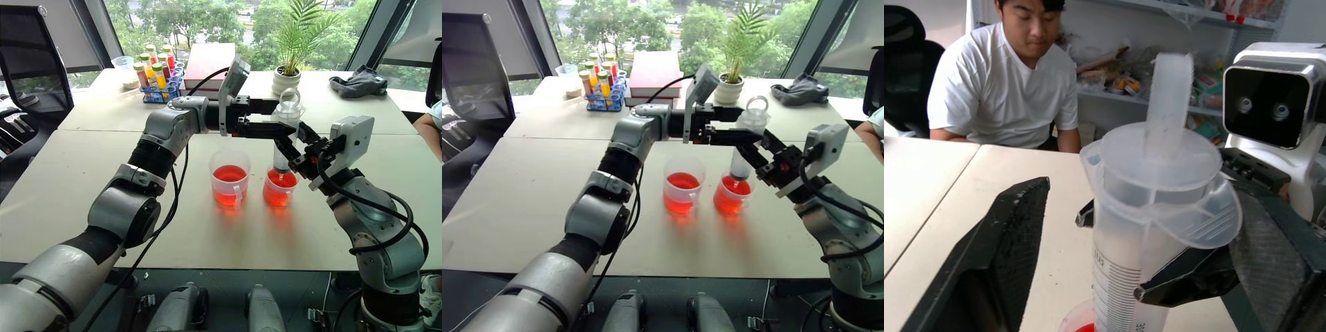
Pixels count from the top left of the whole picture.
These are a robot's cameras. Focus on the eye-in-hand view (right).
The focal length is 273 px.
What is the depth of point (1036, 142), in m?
1.016
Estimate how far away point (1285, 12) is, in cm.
127.6
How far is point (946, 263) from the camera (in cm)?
6.1
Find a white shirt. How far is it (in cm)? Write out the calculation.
Pixel: (1014, 89)
Endpoints: (937, 68), (1076, 109)
Size in pixels = √((1076 − 937)² + (109 − 68)²) = 145 px
Physical size ≈ 48.3 cm
Depth = focal length × physical size / size in pixels = 273 × 48.3 / 145 = 90.9 cm
